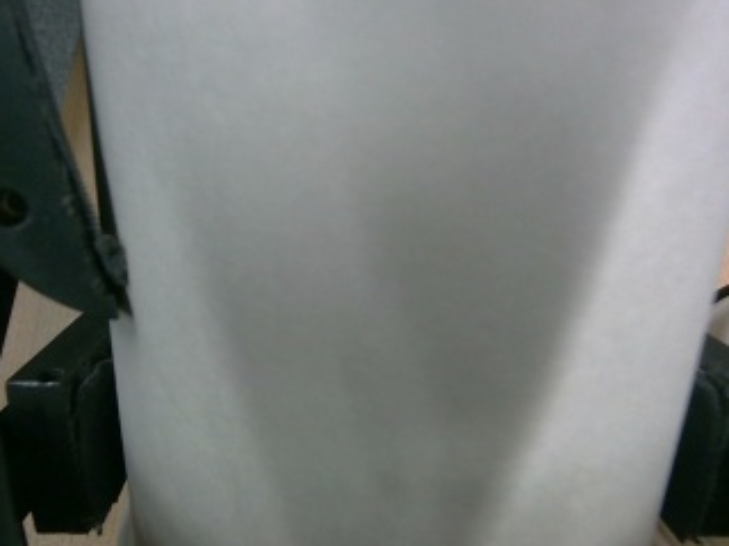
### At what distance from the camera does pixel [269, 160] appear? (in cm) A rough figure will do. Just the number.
5

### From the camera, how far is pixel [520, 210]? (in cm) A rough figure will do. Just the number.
5

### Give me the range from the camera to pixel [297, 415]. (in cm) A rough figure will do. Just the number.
5

